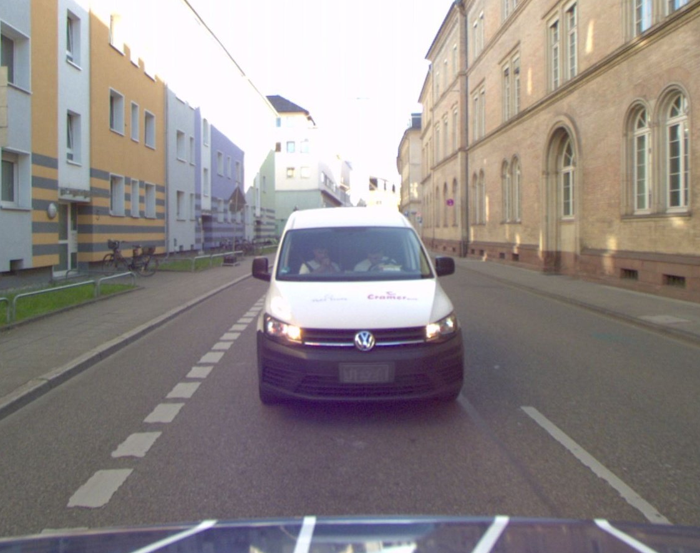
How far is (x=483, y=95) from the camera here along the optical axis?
2846cm

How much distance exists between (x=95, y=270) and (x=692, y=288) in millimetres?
15494

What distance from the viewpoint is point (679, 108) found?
1266 centimetres

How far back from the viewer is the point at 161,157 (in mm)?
22596

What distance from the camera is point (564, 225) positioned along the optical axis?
63.7 ft

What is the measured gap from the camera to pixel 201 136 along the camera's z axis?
28055 mm

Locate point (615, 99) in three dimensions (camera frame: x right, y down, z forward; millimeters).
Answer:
(6701, -4561, 14690)

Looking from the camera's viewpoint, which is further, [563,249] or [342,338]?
[563,249]

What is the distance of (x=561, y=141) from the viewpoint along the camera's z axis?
62.1ft

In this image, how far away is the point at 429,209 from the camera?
49.1 meters

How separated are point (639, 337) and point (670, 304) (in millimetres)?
3353

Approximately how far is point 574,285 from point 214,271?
12.0m

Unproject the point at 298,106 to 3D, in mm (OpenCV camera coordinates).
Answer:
(-6246, -19991, 64861)

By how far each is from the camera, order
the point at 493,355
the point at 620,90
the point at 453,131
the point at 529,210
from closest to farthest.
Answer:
the point at 493,355 < the point at 620,90 < the point at 529,210 < the point at 453,131

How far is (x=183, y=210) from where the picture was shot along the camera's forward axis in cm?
2615

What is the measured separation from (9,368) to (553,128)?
1724 cm

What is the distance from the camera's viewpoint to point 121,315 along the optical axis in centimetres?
1027

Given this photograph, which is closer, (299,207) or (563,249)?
(563,249)

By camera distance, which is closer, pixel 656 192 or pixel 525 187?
pixel 656 192

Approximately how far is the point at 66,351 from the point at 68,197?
891cm

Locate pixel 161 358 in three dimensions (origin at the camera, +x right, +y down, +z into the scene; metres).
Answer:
(-2.52, 1.07, 7.46)

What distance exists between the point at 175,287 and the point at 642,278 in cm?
1156

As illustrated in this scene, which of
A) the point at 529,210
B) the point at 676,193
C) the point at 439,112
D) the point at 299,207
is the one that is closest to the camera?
the point at 676,193
